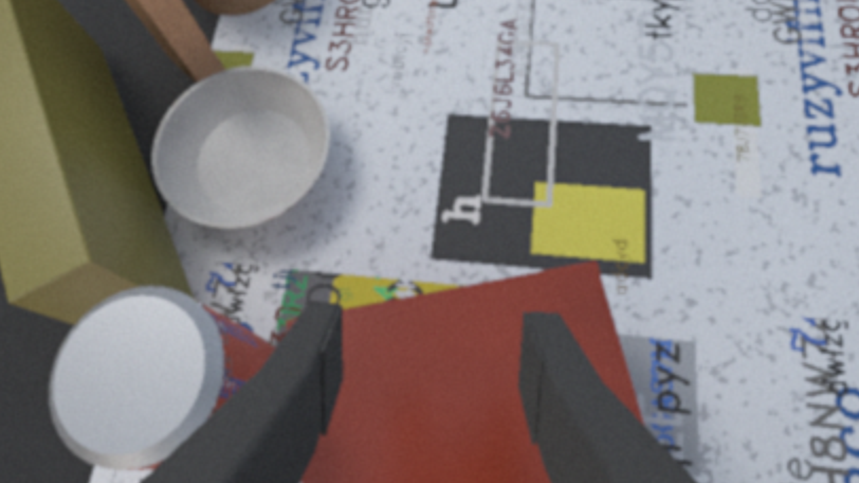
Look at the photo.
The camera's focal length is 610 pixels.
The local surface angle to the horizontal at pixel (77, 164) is 90 degrees.
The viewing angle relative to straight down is 20 degrees.
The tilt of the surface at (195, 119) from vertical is 39 degrees.
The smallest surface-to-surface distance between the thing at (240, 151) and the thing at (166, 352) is 6.1 centimetres.
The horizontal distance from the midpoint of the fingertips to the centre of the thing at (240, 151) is 17.4 centimetres.
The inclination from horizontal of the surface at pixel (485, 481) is 0 degrees.
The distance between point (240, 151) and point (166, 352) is 18.9 centimetres.
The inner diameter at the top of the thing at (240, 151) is 9.2 centimetres.
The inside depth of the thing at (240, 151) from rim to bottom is 1.9 centimetres.
